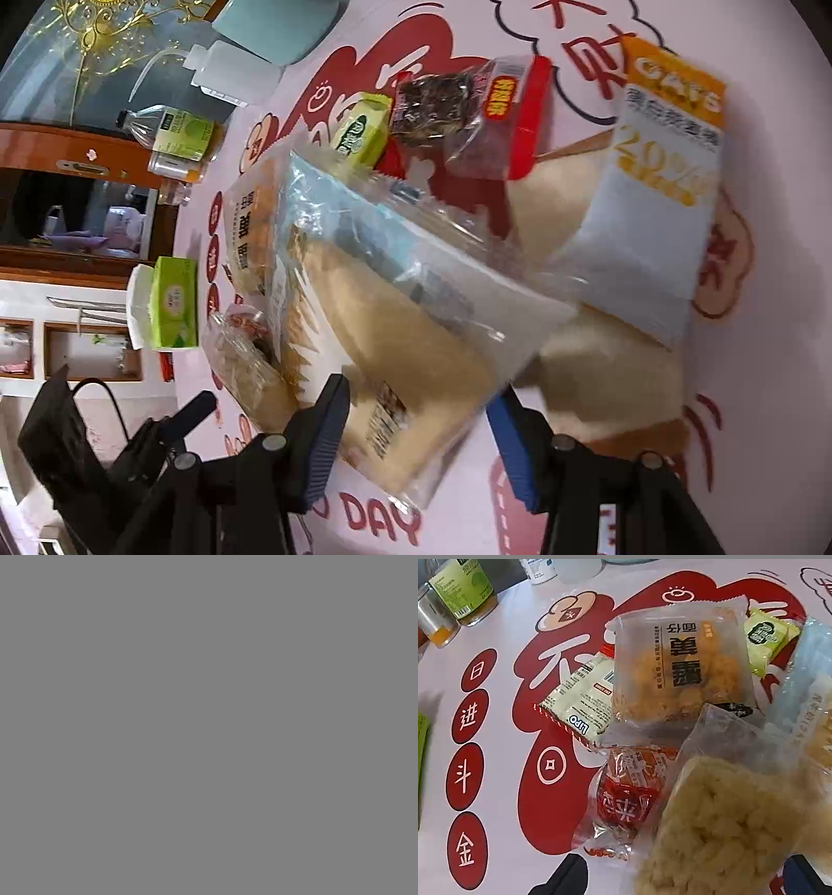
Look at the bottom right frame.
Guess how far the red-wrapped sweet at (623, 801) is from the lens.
131 mm
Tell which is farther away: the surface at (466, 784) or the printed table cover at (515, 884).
the surface at (466, 784)
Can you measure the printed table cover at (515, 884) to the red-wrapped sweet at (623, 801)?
113 mm
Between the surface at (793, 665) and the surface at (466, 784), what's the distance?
264 mm
